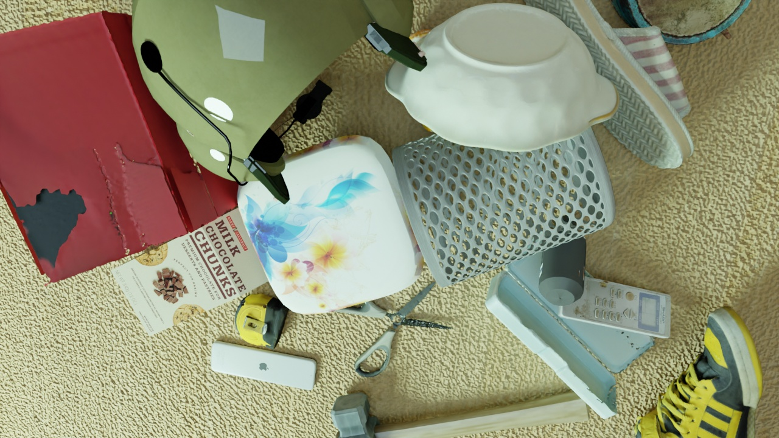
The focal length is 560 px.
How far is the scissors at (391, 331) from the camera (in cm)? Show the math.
Edge pixels: (360, 355), (450, 328)
Physical size across the line of sight ~ 12.0 cm
Size in pixels = sqrt((450 - 360)**2 + (355 - 328)**2) = 94 px
Distance = focal length * physical size / size in pixels = 560 * 12.0 / 94 = 71.5 cm
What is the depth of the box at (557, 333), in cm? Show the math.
Edge pixels: (489, 285), (616, 407)
Physical size across the line of sight ~ 20.3 cm
Size in pixels = sqrt((616 - 489)**2 + (407 - 285)**2) = 176 px
Distance = focal length * physical size / size in pixels = 560 * 20.3 / 176 = 64.6 cm
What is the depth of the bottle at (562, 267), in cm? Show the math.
Edge pixels: (571, 241), (565, 305)
Physical size across the line of sight ~ 7.1 cm
Size in pixels = sqrt((571 - 565)**2 + (305 - 241)**2) = 64 px
Distance = focal length * physical size / size in pixels = 560 * 7.1 / 64 = 62.1 cm
